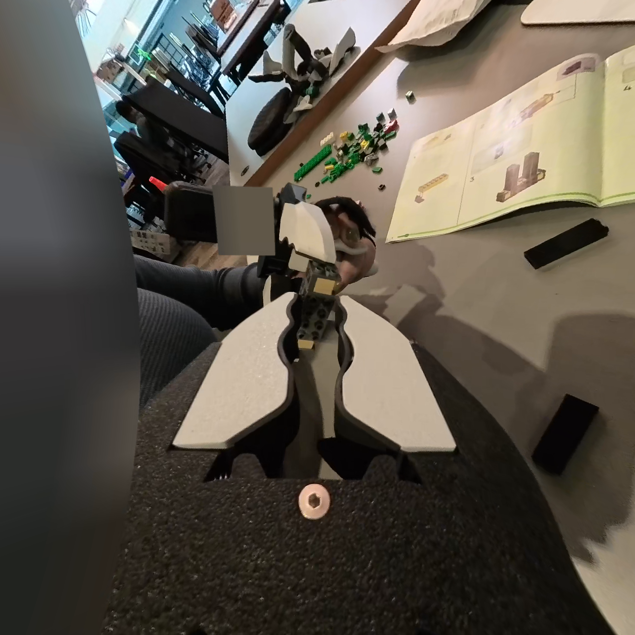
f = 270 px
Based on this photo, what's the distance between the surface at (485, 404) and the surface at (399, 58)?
65.1 cm
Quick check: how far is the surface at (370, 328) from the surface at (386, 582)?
7.2 cm
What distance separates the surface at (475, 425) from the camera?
6.8 cm
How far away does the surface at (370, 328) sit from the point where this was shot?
10.2 cm
